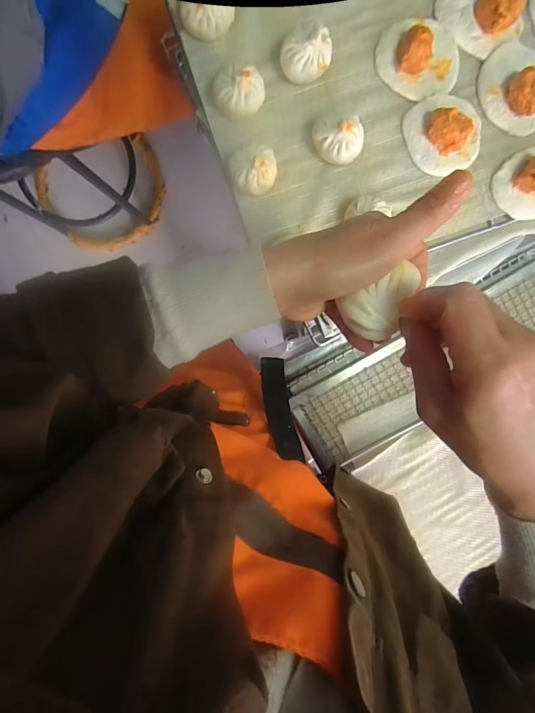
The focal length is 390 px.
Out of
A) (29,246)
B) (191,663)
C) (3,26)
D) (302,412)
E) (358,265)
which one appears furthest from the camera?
(29,246)

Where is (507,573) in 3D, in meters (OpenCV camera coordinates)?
(0.157, 0.142, 0.256)

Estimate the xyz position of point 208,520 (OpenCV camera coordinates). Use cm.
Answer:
(-3.0, 8.4, 20.0)

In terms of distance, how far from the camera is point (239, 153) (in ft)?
1.408

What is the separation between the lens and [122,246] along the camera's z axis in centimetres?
120.9

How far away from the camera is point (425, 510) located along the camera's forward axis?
0.543 m

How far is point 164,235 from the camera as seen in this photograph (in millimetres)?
1225

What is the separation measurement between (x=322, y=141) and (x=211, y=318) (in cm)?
31.0

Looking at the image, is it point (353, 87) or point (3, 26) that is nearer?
point (3, 26)

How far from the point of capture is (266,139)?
1.476ft

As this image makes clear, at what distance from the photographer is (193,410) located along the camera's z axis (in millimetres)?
430

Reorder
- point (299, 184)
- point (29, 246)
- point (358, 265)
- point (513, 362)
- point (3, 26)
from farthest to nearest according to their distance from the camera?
point (29, 246) → point (299, 184) → point (3, 26) → point (358, 265) → point (513, 362)

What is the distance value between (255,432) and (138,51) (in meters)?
0.533

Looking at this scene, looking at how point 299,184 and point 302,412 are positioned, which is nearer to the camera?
point 299,184

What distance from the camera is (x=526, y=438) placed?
206 millimetres

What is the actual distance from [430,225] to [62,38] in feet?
1.771

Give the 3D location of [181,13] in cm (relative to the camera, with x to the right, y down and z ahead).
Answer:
(-9.2, -36.6, 41.8)

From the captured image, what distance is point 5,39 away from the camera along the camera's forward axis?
0.306 metres

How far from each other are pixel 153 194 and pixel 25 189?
34.0cm

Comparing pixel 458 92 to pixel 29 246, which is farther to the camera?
pixel 29 246

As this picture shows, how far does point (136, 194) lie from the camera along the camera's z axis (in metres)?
1.216

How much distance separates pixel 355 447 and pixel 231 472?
31.3 cm
